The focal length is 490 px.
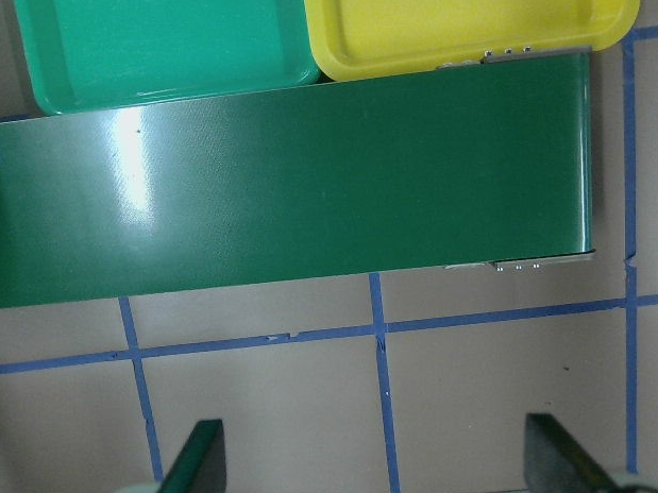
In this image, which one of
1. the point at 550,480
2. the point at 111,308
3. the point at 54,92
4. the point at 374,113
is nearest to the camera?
the point at 550,480

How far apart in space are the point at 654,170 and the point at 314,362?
363 millimetres

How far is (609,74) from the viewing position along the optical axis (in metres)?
0.428

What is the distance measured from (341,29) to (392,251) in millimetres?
199

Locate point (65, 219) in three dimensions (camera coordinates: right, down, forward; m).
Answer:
(-0.212, -0.022, 0.400)

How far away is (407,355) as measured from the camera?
0.486 m

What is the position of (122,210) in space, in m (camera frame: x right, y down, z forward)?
(-0.165, -0.029, 0.398)

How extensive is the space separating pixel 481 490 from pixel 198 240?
1.268 ft

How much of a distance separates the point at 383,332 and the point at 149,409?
10.05 inches

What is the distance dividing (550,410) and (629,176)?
23.8 centimetres

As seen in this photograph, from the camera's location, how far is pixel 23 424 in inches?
20.60

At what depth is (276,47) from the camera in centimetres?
43.6

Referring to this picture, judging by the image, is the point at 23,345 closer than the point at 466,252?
No

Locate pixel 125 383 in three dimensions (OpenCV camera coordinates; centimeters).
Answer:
(-20.8, 14.0, 50.7)

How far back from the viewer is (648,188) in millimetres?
445

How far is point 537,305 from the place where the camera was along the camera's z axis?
0.471 metres

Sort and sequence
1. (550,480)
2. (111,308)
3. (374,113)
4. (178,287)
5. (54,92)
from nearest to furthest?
(550,480)
(374,113)
(178,287)
(54,92)
(111,308)

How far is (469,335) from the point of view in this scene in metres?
0.479

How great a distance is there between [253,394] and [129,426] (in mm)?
138

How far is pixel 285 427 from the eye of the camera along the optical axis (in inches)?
20.02

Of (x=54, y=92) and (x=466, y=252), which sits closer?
(x=466, y=252)

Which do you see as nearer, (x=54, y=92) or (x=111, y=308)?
(x=54, y=92)

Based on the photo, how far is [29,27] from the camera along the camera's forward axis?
42.2cm
